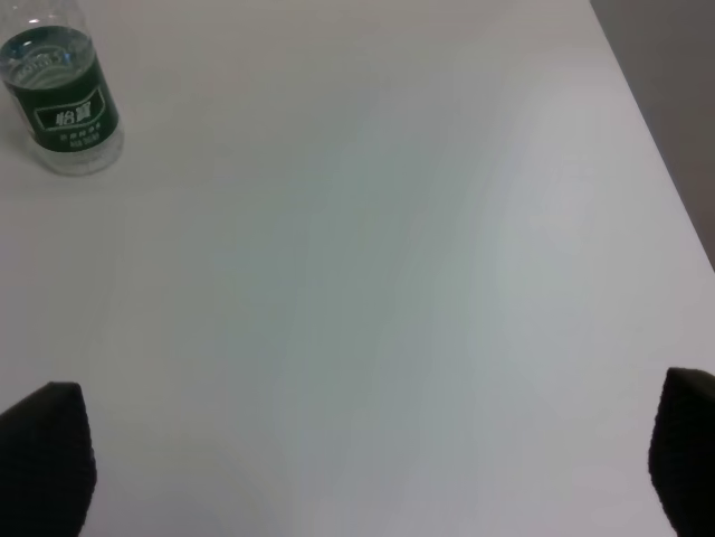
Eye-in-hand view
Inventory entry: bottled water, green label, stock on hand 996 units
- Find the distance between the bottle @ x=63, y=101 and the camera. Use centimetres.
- It's roughly 41 cm from the lens.
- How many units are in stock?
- 996 units
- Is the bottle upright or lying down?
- The bottle is standing upright.
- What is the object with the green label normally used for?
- Holding drinking water
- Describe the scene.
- A smooth, pale tabletop fills most of the view, with a darker area beyond its right edge. A clear plastic bottle with a green label stands near the top left corner. Two black gripper fingers show at the lower left and lower right edges.
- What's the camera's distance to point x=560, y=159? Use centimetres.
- It's 48 cm away.
